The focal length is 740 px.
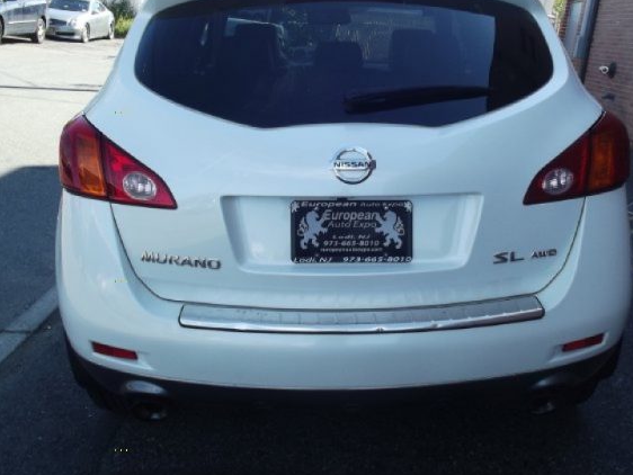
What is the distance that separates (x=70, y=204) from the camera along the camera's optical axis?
2.46m

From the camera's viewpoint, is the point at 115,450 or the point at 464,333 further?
the point at 115,450

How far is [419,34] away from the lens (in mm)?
2550

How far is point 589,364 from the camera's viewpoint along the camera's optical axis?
2.45 metres

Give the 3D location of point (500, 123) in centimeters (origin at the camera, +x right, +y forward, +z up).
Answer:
(58, 231, 36)

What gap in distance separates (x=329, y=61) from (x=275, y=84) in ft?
0.69

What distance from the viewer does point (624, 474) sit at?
277 cm

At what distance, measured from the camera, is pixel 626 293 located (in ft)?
8.19

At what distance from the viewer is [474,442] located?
117 inches

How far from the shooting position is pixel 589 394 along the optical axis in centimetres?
277

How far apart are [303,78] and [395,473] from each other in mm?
1477

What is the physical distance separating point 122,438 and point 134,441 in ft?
0.20

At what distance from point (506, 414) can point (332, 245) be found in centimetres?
139

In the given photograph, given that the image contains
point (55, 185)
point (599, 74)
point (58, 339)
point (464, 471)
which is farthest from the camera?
point (599, 74)

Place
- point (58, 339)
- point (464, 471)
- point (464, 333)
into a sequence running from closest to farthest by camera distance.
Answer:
point (464, 333), point (464, 471), point (58, 339)

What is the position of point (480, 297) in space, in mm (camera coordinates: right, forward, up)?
(508, 2291, -186)

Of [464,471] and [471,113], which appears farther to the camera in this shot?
[464,471]

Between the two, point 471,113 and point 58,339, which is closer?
point 471,113

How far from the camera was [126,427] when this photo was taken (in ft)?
10.1

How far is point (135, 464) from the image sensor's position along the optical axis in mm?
2818

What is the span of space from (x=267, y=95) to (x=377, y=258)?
63cm

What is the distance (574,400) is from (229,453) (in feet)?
4.31

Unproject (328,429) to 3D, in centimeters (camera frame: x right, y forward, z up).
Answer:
(5, 307, -79)
